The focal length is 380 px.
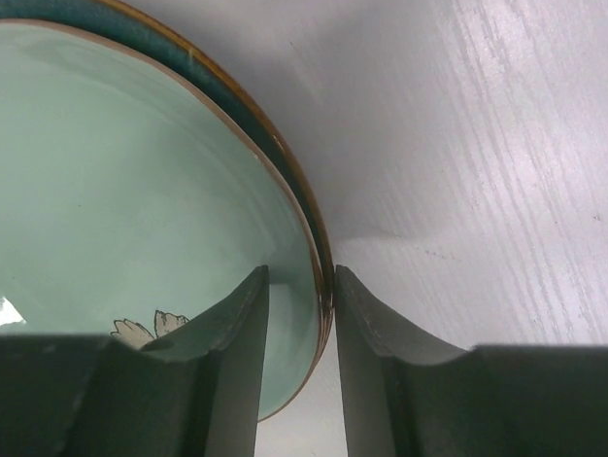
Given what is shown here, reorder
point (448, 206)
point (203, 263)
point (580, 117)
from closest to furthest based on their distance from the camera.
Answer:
point (580, 117), point (448, 206), point (203, 263)

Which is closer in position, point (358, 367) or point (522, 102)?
point (358, 367)

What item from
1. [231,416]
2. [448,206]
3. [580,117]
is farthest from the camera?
[448,206]

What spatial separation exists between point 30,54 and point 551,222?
0.197 m

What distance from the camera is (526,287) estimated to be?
15.6 centimetres

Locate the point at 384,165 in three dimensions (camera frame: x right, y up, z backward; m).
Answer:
(0.031, 0.024, -0.146)

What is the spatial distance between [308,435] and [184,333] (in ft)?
0.610

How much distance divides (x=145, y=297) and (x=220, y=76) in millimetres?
120

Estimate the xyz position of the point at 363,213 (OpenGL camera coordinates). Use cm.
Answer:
(2.5, 0.6, -15.8)

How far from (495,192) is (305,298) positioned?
0.083 metres

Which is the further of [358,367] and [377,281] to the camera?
[377,281]

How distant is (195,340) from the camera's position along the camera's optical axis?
0.258 feet

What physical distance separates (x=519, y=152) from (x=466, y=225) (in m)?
0.033

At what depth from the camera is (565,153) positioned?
130 mm

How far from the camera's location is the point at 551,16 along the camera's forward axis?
0.114 m

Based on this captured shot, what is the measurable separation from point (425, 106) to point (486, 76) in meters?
0.021

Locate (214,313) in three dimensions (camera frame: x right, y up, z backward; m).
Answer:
(-0.023, -0.022, -0.097)

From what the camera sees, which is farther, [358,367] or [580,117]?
[580,117]

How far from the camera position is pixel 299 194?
0.135 metres

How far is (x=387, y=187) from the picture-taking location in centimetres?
15.0

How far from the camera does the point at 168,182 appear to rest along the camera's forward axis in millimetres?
152

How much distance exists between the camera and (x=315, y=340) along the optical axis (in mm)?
160

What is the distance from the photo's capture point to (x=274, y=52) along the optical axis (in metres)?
0.137
